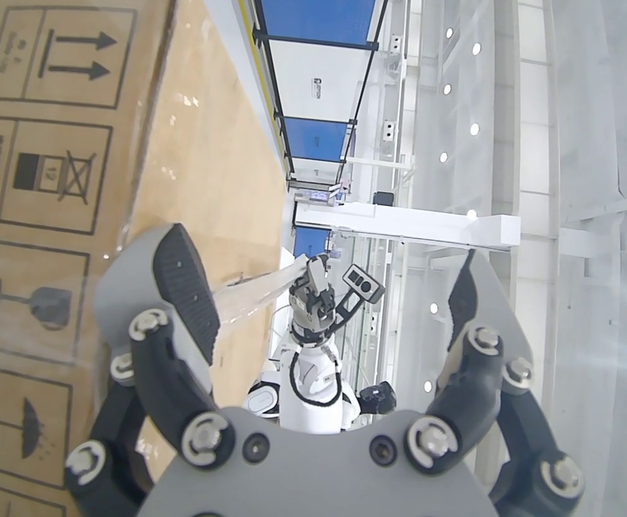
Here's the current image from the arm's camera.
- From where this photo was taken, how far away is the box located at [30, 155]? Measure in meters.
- Roughly 0.087 m
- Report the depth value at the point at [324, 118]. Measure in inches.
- Roughly 164.0 in
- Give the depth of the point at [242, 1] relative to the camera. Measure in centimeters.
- Roughly 230.9 cm
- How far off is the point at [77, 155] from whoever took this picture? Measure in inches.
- Roughly 3.4 in
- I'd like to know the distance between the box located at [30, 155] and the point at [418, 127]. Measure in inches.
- Roughly 278.2 in
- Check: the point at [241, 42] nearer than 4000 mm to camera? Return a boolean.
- True
